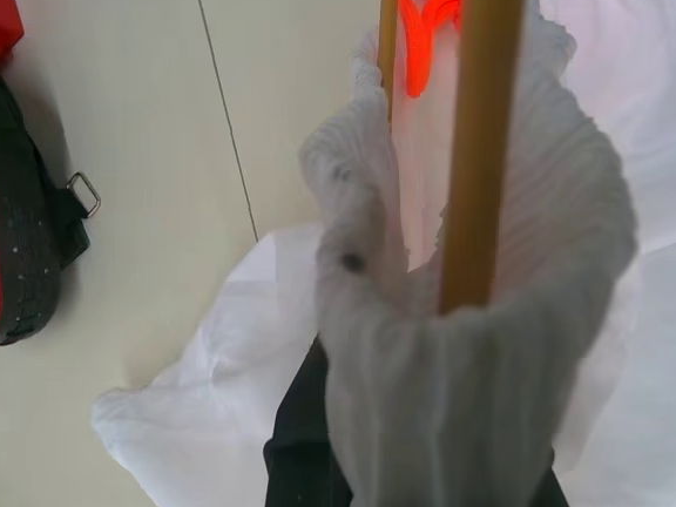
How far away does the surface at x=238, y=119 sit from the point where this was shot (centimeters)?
Looks like 28.7 centimeters.
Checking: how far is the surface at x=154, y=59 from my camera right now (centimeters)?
The camera is 31.8 centimeters from the surface at x=154, y=59.
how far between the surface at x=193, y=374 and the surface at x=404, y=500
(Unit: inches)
8.8 inches
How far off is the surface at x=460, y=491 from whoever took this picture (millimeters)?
I'd say 62 millimeters.
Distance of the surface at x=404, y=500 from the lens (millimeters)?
The depth is 62 millimeters.
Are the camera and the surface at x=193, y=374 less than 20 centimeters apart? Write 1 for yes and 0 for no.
0
